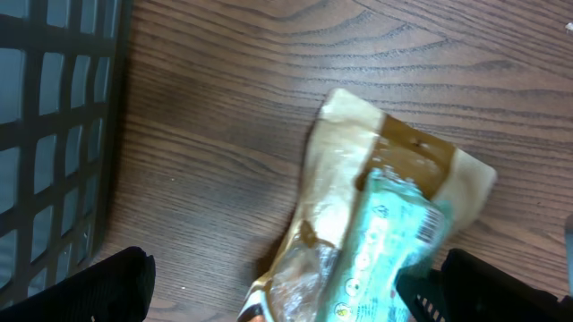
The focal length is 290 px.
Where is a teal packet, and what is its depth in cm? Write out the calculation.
Location: (403, 224)
Edges: (346, 241), (427, 272)
Size in the image = sqrt((427 - 346)^2 + (272 - 241)^2) = 87 px
True size ≈ 6.3 cm
Depth = focal length * true size / size in the image = 290 * 6.3 / 87 = 21.0 cm
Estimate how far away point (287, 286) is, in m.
0.227
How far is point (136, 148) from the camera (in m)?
0.228
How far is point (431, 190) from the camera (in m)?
0.231
